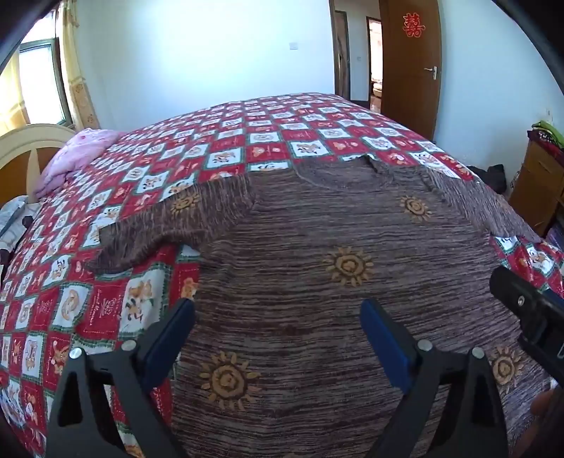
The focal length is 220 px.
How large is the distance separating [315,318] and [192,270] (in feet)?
0.491

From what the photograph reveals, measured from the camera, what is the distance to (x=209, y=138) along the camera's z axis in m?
0.580

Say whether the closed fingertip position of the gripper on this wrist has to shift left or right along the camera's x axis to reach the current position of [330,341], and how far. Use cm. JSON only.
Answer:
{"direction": "right", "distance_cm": 4.8}

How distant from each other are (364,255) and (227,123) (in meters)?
0.738

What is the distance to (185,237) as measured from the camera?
25.8 centimetres

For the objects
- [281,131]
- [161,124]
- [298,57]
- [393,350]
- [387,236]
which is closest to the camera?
[393,350]

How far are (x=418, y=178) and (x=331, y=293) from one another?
0.287m

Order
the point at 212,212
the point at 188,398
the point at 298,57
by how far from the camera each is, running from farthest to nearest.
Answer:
the point at 298,57 → the point at 212,212 → the point at 188,398

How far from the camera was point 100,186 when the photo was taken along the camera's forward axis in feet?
1.620

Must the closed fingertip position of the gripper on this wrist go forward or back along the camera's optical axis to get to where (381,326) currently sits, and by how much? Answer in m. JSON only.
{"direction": "back", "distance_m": 0.051}

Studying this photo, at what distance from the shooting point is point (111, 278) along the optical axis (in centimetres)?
24.5

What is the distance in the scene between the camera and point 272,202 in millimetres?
309

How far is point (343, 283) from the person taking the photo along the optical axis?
0.682ft

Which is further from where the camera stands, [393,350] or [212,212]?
[212,212]

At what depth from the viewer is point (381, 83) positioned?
2019mm

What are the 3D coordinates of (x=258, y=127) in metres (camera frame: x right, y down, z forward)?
(-0.056, -0.357, 0.611)

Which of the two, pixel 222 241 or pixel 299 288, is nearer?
pixel 299 288

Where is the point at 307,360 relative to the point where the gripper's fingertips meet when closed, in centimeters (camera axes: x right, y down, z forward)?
(2.7, 6.7, 3.1)

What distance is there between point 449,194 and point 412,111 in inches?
93.73

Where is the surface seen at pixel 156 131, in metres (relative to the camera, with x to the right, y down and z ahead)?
(-0.610, -0.555, 0.877)

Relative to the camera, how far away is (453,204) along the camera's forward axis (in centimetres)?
26.5

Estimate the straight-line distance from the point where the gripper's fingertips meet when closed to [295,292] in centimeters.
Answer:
8.1

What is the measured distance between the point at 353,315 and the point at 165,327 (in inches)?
6.41

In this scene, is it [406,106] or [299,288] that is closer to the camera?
[299,288]

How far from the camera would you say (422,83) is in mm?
1400

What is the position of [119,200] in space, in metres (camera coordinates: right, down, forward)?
(-0.375, -0.095, 0.410)

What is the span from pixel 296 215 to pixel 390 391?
23.4cm
